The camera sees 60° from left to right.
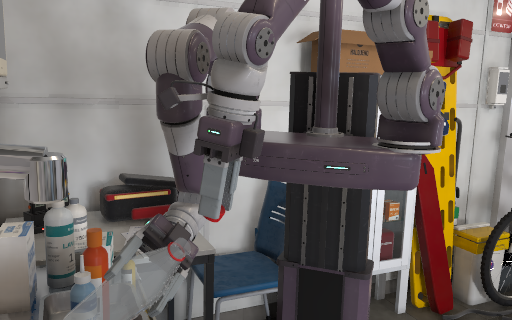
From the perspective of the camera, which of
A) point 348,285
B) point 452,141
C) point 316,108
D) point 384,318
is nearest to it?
point 316,108

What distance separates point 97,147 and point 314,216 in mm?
1332

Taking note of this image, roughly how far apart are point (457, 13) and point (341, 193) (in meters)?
2.34

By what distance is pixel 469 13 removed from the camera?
2.92m

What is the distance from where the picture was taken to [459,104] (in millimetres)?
3001

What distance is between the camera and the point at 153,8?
6.874ft

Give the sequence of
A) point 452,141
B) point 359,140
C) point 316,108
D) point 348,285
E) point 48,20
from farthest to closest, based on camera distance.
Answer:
1. point 452,141
2. point 48,20
3. point 348,285
4. point 316,108
5. point 359,140

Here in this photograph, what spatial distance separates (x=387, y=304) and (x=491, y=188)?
48.61 inches

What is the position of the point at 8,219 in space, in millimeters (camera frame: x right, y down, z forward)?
(-1099, 264, 1953)

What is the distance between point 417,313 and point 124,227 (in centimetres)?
191.3

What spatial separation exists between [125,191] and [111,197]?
2.70 inches

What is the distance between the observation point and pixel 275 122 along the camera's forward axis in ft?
8.06

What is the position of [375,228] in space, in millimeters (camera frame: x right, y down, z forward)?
(685, 393, 2521)

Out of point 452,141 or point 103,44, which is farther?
point 452,141

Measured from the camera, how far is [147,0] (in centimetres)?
207.8

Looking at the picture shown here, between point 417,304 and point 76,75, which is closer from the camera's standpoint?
point 76,75

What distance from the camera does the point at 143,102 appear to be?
2138 millimetres

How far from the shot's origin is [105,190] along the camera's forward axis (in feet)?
6.38

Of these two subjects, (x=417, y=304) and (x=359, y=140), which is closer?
(x=359, y=140)

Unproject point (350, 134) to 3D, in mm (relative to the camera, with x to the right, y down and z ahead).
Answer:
(228, -62, 1062)

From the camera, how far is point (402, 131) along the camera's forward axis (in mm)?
870

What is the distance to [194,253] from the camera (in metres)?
0.74

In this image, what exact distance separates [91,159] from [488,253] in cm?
235.8
